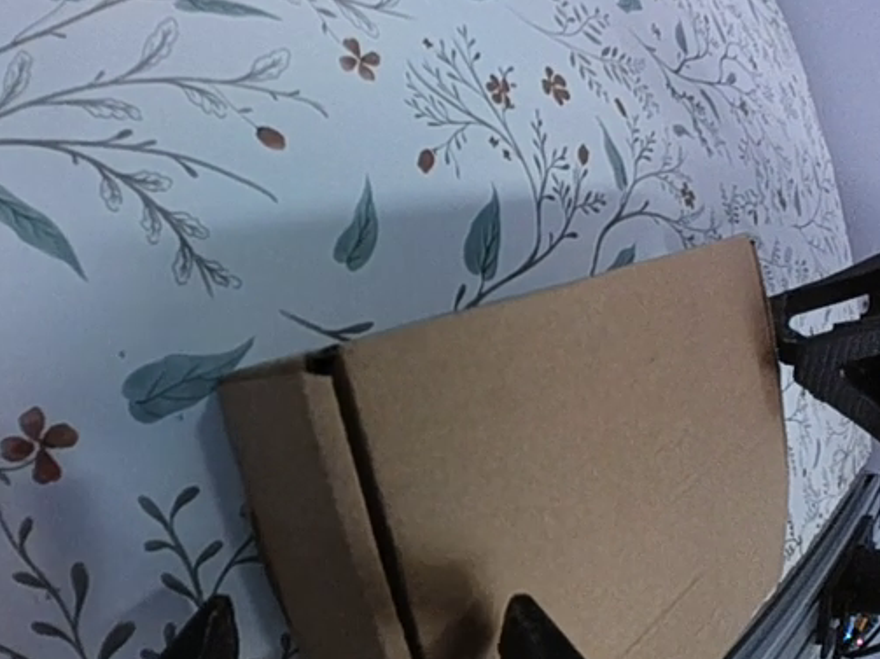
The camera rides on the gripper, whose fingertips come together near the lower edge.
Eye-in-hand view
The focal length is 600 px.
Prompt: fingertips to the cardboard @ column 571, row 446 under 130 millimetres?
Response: Yes.

